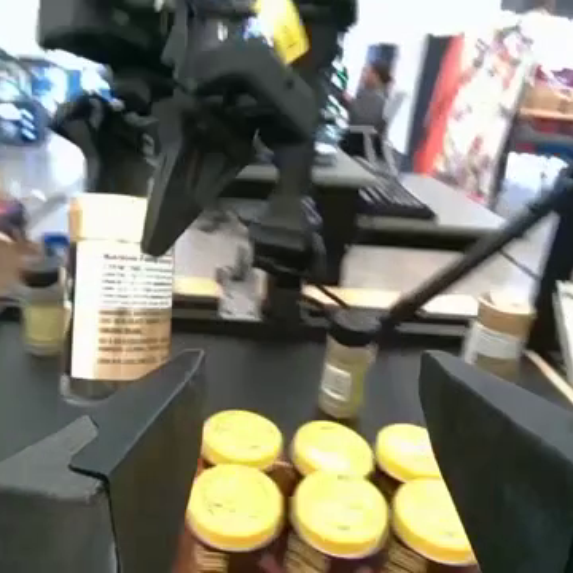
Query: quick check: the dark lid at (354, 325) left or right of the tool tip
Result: right
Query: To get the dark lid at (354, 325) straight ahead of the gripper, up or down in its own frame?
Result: down
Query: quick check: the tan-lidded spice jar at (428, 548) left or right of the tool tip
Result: right
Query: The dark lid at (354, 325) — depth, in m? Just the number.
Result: 0.500
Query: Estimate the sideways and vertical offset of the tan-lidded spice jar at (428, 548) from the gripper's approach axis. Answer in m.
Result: 0.074 right; 0.160 down
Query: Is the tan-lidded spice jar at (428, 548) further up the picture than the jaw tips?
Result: no
